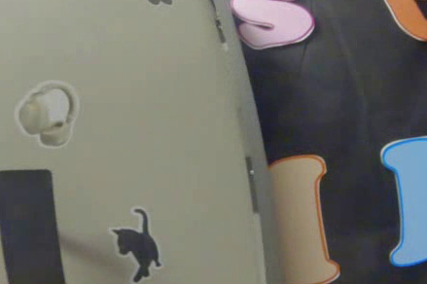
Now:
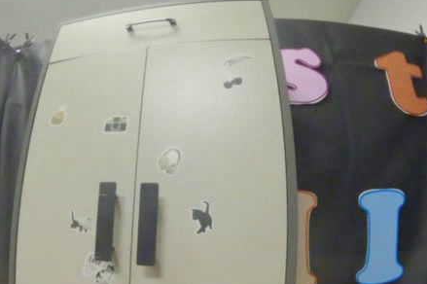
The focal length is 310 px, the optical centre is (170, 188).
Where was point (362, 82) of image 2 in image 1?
[355, 9]
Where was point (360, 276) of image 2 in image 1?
[395, 255]
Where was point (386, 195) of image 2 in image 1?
[415, 145]
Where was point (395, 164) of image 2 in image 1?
[419, 106]
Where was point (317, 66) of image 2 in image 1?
out of view
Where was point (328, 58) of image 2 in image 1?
out of view
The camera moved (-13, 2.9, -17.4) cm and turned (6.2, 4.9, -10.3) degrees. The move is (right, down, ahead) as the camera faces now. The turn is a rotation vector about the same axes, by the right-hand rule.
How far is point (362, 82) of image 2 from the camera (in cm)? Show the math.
Same point in image 1: (355, 9)
Lens distortion: too large to triangulate
Depth by eye ≈ 82.3 cm
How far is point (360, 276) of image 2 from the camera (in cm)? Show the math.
Same point in image 1: (395, 255)
Lens distortion: too large to triangulate
Depth by eye ≈ 73.3 cm
